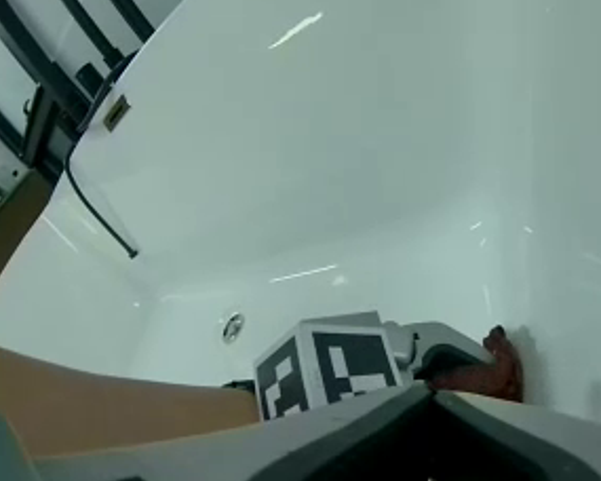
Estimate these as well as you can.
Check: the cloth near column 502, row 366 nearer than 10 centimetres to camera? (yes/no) no
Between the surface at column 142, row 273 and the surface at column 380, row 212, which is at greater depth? the surface at column 142, row 273
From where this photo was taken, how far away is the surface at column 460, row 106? about 30.2 centimetres
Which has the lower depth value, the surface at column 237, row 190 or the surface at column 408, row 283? the surface at column 408, row 283
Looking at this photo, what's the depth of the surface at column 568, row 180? about 19.5 centimetres
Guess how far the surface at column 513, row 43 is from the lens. about 22.2 centimetres
